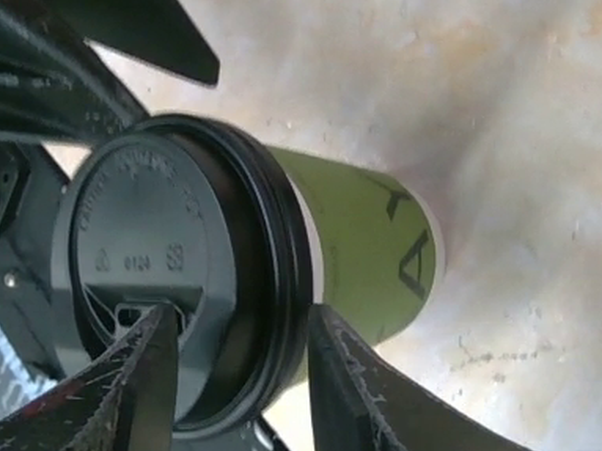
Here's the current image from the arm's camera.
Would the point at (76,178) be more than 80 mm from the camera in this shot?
Yes.
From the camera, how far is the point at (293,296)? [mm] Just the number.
157
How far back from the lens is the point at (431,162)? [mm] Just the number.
255
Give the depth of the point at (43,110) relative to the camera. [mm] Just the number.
207
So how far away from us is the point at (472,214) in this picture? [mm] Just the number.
246
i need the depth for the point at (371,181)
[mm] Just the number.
229
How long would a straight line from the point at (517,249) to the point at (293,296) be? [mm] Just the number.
110
